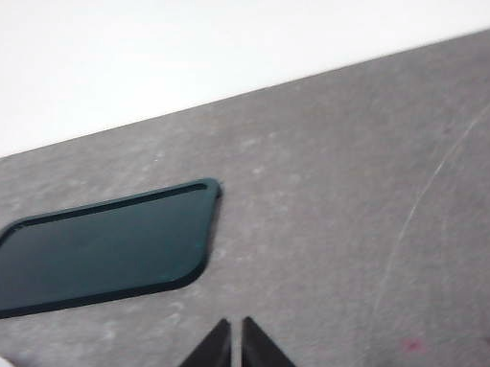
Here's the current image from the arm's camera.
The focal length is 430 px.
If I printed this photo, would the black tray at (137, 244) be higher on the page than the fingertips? Yes.
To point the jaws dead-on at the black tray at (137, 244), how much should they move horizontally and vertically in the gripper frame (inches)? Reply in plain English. To center the black tray at (137, 244) on the tool axis, the gripper moves 3.5 in to the left and 3.4 in down.
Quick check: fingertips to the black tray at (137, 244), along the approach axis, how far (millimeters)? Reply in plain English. The remaining forward travel before the fingers are even with the black tray at (137, 244) is 263 mm.
